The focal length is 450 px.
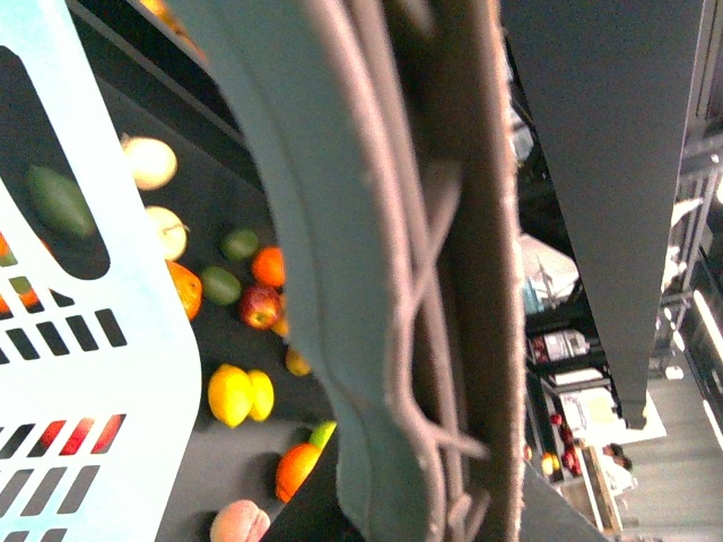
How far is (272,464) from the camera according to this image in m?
0.729

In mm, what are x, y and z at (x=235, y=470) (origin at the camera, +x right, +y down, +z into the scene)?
(-184, 285, 660)

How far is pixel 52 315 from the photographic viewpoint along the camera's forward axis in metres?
0.231

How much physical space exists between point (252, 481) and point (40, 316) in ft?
1.750

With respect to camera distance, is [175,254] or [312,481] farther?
[175,254]

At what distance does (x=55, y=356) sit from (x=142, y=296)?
8.0 cm

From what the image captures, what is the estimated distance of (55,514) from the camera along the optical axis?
0.211m

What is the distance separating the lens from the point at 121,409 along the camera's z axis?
0.238 metres

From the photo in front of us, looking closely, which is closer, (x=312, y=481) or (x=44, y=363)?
(x=312, y=481)

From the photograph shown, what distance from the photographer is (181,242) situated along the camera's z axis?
2.049 ft

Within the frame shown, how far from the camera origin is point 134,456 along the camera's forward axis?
0.702ft

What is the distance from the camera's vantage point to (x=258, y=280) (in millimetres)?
798

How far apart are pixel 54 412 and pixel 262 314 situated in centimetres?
48.5

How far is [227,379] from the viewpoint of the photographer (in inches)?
25.56

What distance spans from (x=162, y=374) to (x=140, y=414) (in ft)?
0.074

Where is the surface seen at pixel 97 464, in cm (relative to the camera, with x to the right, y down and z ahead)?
(-12.8, 9.2, 21.8)

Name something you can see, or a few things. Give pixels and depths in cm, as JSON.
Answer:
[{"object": "lemons", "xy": [228, 395], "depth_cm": 64.0}]

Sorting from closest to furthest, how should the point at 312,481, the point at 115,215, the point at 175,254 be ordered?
1. the point at 312,481
2. the point at 115,215
3. the point at 175,254
